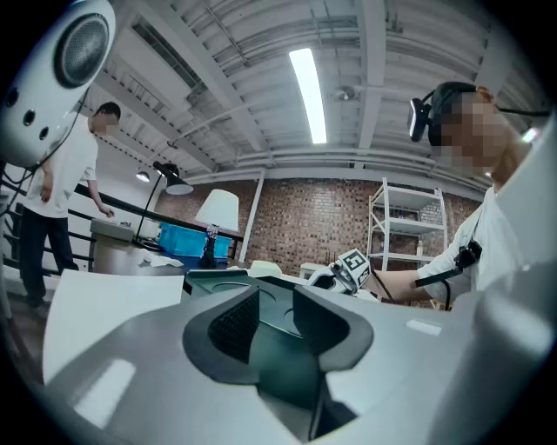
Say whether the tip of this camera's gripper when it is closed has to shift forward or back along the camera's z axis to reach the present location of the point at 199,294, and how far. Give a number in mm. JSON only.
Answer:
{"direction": "forward", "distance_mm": 27}

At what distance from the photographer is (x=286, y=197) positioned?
2.652 metres

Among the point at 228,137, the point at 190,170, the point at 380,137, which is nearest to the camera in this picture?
the point at 380,137

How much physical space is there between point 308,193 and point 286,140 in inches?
46.27

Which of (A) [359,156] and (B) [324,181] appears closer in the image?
(A) [359,156]

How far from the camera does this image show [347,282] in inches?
13.13

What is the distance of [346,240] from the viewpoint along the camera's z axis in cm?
207.9

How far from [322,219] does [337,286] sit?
207.6 centimetres

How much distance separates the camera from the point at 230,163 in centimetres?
352.2

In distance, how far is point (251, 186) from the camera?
304.0 cm

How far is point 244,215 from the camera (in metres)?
2.862

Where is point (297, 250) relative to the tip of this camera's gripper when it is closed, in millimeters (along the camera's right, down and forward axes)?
(326, 466, 2190)

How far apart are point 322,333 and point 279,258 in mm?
2371

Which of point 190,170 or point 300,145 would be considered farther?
point 190,170

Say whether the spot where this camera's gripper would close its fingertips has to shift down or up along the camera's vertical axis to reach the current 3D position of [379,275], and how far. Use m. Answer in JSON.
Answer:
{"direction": "down", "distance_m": 0.107}

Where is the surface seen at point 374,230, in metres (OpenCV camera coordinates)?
(1.574, 0.148, 1.871)

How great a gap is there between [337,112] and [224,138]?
7.493ft

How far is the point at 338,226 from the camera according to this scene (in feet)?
7.156

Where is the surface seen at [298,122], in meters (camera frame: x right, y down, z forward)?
(0.354, -1.719, 1.949)

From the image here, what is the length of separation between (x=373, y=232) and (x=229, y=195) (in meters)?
2.252

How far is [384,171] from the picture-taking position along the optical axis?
211.3 cm

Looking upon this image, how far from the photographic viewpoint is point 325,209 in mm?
2337

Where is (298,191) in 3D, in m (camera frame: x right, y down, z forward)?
(0.398, -0.615, 2.611)

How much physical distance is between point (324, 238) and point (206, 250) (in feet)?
6.556

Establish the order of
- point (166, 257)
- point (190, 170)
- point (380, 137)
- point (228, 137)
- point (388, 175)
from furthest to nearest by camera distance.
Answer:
point (190, 170)
point (228, 137)
point (388, 175)
point (380, 137)
point (166, 257)

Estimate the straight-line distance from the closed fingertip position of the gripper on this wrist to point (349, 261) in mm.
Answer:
322

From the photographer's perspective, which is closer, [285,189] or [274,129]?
[274,129]
